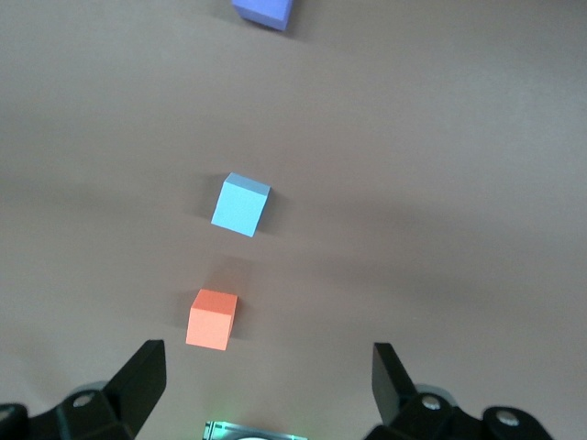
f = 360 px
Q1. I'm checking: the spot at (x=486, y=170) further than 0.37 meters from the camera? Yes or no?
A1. Yes.

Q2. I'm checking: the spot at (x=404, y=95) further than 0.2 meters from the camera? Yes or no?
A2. Yes.

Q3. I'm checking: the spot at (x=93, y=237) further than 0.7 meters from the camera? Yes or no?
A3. No.

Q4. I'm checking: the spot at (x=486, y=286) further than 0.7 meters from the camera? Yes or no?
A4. No.

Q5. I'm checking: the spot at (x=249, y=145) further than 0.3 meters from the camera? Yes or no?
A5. Yes.

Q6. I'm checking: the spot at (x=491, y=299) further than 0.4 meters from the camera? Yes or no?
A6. Yes.

